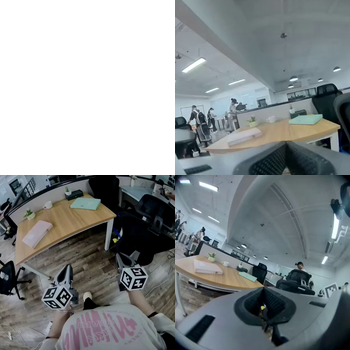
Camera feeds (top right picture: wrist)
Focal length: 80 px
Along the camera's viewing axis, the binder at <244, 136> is 73 cm out.
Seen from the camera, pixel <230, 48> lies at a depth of 157 cm.
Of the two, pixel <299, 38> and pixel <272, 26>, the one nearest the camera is pixel <272, 26>.
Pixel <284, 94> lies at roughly 591 cm from the camera.
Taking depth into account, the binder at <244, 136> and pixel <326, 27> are 403 cm apart.
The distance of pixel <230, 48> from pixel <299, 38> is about 280 cm.
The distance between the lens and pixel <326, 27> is 230 cm.
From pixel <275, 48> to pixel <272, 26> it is 116 cm.
